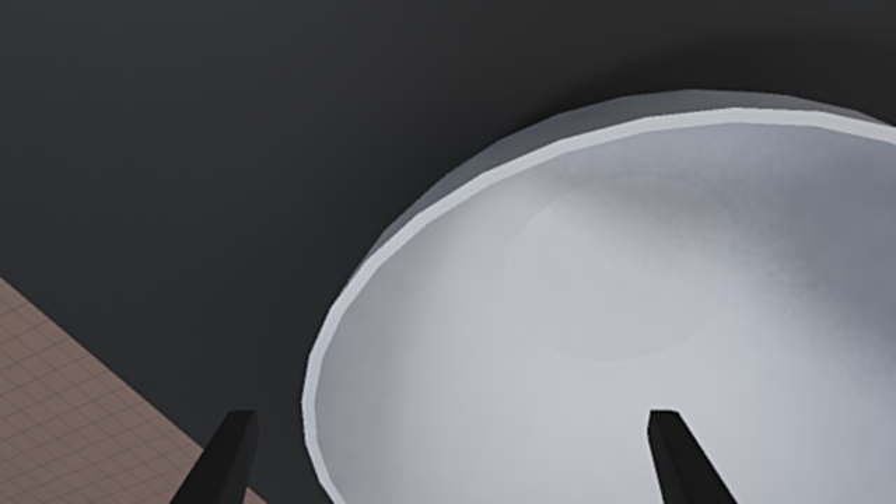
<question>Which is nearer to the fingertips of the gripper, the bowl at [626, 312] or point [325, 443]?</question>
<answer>Point [325, 443] is the nearer one.</answer>
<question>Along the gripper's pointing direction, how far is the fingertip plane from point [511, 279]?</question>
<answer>About 4.8 inches along the axis.</answer>
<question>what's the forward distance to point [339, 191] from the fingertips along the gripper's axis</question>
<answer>4.8 inches ahead.</answer>
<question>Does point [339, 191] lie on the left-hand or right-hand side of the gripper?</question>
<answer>Should be left.</answer>
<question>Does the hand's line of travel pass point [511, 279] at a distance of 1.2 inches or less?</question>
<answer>No</answer>
